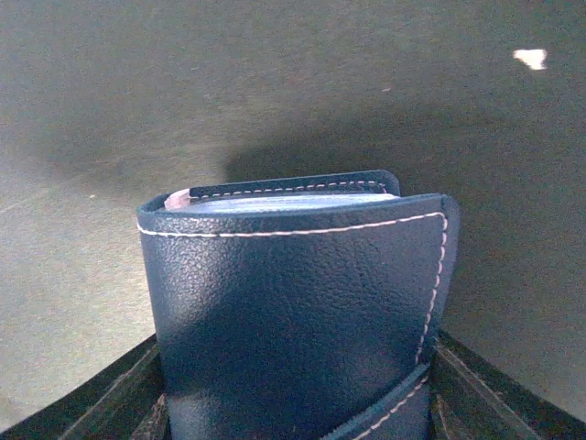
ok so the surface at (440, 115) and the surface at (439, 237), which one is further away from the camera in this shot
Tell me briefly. My answer is the surface at (440, 115).
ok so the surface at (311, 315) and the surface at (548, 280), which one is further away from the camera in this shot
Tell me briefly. My answer is the surface at (548, 280).
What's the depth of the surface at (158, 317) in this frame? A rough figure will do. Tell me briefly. It's about 7cm away.
